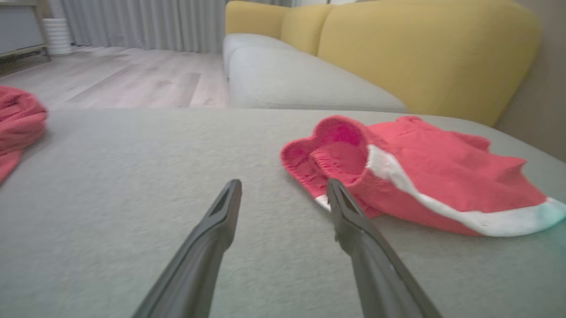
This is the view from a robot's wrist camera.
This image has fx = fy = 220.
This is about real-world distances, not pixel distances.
distance between pixel (159,72) and pixel (408,134):
233.6 cm
distance camera to pixel (45,194):
18.0 cm
pixel (128,124) camera distance:
30.0 cm
camera range to pixel (82,27):
267.9 cm
real distance pixel (258,173) to pixel (59,231):
16.6 cm
